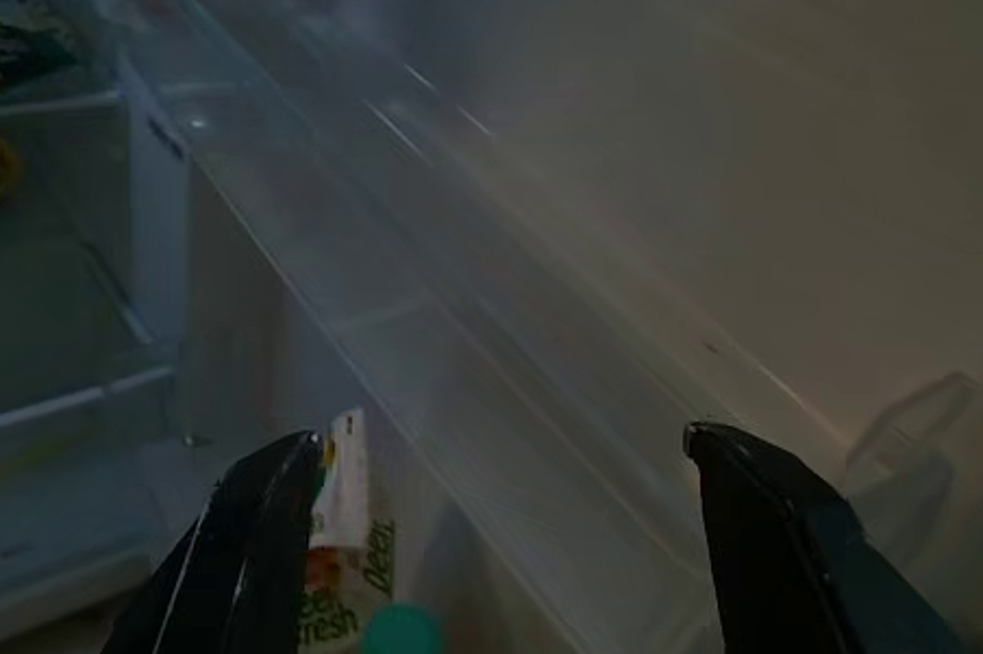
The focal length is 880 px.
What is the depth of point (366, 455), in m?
0.345
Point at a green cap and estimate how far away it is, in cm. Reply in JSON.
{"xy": [401, 644], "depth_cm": 28.3}
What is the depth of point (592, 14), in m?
0.247
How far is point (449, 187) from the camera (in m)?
0.304
